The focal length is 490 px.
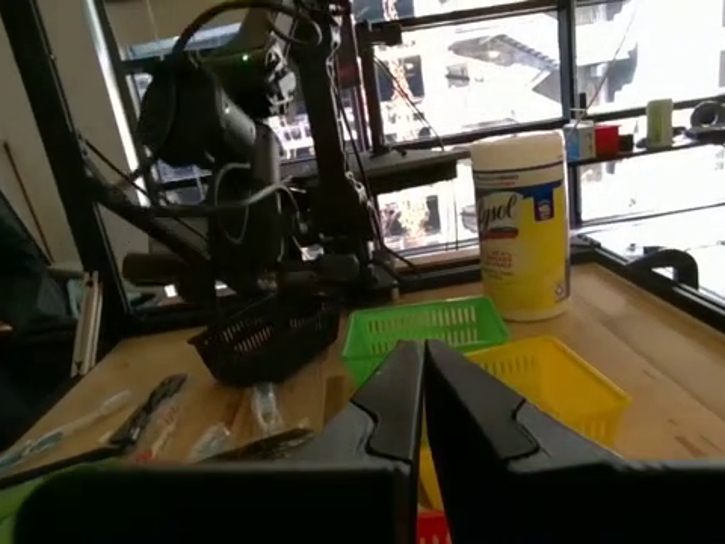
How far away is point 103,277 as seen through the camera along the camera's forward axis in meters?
0.710

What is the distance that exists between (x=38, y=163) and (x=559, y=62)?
11.165 ft

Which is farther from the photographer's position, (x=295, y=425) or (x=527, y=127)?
(x=527, y=127)

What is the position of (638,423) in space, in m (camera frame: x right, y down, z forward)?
(0.213, 0.117, 0.368)

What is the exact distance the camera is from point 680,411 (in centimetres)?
37.3

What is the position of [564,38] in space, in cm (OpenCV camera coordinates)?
(137.6, -158.9, 327.6)

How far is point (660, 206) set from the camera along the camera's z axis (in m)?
3.391

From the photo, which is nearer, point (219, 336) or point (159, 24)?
point (219, 336)

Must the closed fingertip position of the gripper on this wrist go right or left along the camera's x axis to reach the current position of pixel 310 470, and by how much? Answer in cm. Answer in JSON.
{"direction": "left", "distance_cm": 1.9}

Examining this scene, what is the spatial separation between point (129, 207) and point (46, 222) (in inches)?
112.88

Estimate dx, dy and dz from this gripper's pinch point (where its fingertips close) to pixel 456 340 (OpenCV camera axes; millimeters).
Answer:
(88, 56, 420)

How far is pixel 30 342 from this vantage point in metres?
0.752

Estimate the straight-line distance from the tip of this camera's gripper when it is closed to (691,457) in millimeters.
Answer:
323

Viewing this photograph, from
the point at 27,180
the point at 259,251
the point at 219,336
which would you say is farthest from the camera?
the point at 27,180

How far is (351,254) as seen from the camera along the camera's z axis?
0.703 m

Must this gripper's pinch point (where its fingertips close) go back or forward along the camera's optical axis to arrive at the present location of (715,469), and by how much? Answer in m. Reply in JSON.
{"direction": "back", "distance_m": 0.074}

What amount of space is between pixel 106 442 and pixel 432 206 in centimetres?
286.2

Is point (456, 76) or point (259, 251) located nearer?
point (259, 251)

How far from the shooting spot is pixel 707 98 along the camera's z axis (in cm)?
328.2

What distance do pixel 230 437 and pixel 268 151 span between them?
256 millimetres

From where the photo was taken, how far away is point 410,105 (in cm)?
339.4

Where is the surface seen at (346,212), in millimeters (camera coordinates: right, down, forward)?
(-21, -82, 683)

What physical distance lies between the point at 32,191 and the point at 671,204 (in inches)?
165.52

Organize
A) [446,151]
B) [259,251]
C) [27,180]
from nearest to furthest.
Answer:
[259,251], [446,151], [27,180]

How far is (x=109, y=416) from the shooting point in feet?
1.698

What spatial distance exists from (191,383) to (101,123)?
2.992m

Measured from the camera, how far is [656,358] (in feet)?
1.481
